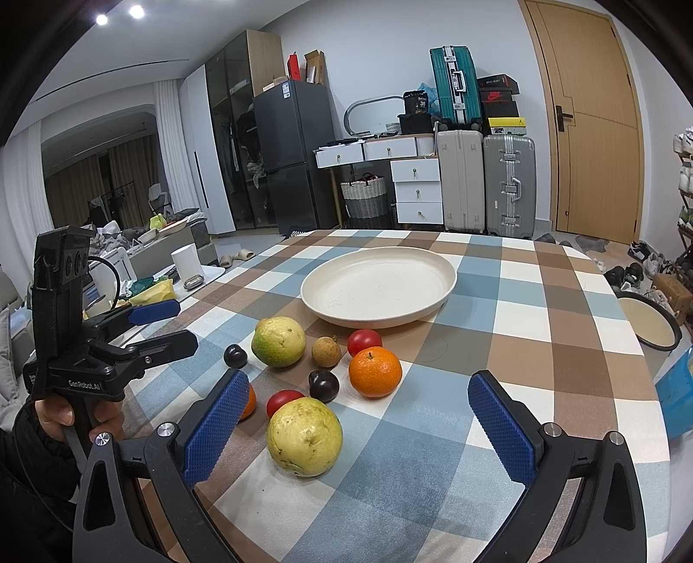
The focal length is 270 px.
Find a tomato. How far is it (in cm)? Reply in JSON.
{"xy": [362, 339], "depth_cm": 24.1}
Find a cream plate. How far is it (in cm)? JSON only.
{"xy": [390, 286], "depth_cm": 36.9}
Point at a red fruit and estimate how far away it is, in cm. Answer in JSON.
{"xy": [280, 396], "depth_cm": 19.0}
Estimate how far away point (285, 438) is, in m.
0.14
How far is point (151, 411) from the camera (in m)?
0.21
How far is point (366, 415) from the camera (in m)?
0.20
